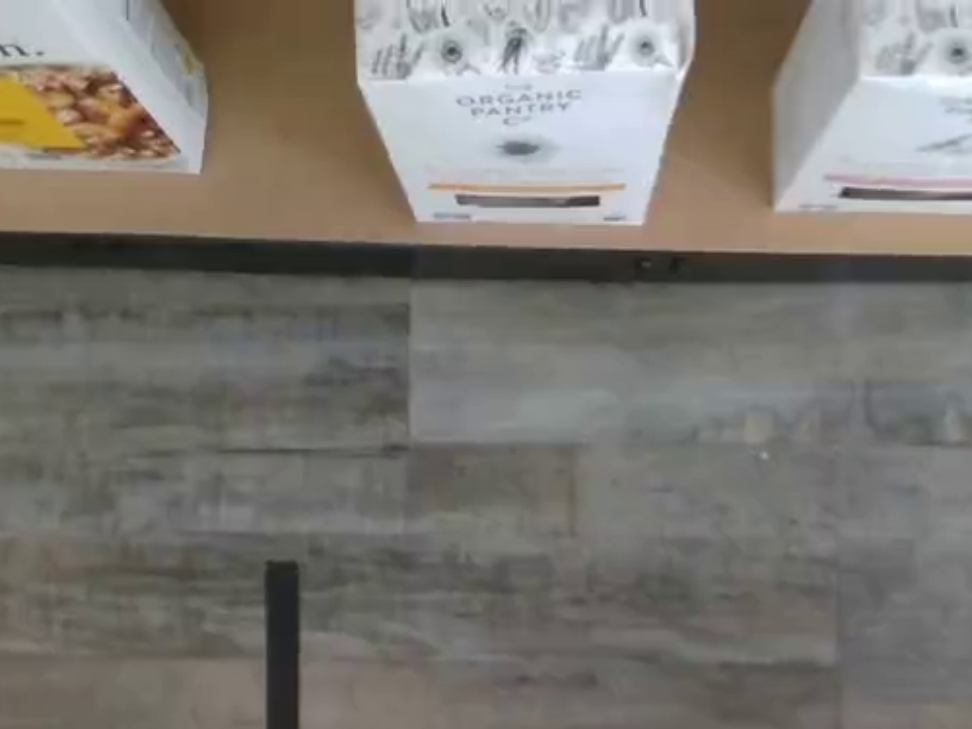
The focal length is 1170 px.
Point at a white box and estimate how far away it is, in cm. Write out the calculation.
Location: (521, 111)
Edge pixels: (372, 111), (673, 111)
Span in the image = 673 - 372 = 301 px
Real span: about 11.9 cm
Depth = focal length * real span / span in the image = 1170 * 11.9 / 301 = 46.3 cm
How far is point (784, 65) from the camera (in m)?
0.575
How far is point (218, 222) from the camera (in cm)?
61.7
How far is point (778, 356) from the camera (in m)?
0.677
